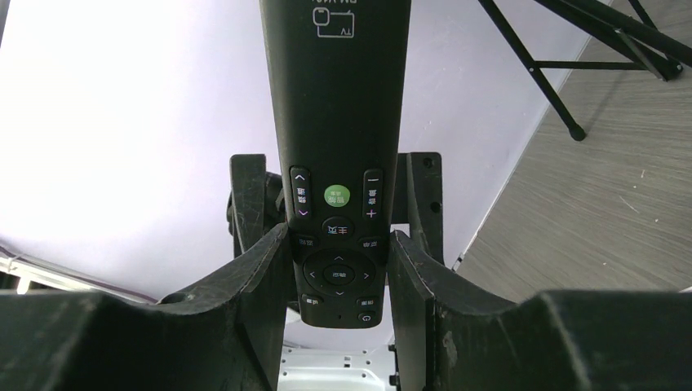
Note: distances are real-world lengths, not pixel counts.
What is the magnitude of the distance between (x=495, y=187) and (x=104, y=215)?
78.9 cm

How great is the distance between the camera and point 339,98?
0.102m

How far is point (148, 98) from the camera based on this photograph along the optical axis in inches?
25.50

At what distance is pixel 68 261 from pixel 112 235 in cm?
11.1

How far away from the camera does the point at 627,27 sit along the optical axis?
345 millimetres

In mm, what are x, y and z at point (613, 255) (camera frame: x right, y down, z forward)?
(319, 71, 420)

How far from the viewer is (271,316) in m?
0.105

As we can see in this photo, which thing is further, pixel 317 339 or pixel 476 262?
pixel 317 339

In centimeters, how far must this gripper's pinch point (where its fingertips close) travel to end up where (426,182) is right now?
9.9

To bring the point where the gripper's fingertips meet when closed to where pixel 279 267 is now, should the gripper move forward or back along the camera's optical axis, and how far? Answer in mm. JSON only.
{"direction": "back", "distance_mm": 32}

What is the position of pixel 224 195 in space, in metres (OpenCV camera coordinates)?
(-0.248, -0.002, 0.709)

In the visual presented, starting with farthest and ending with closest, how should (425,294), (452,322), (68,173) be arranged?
(68,173) → (425,294) → (452,322)

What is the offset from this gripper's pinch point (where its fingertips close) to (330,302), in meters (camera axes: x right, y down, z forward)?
(-0.005, 0.029, 0.004)

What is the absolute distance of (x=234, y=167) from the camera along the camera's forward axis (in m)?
0.222

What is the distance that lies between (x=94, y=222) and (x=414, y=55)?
2.339ft

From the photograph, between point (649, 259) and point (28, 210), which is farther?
point (28, 210)

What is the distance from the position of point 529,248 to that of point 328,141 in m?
0.539

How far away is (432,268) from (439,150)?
2.130ft

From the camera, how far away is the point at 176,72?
2.098 ft

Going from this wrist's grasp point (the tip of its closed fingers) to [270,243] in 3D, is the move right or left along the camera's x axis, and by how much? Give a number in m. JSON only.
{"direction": "left", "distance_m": 0.023}

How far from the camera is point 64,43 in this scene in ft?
2.003

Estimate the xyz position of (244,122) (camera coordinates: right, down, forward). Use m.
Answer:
(-0.198, -0.142, 0.674)

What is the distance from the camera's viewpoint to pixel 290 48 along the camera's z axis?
0.095m

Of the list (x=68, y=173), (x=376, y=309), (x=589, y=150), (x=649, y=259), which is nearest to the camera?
(x=376, y=309)

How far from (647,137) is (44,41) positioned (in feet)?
3.085

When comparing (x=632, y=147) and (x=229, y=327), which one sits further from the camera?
(x=632, y=147)

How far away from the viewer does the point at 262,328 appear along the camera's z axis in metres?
0.095
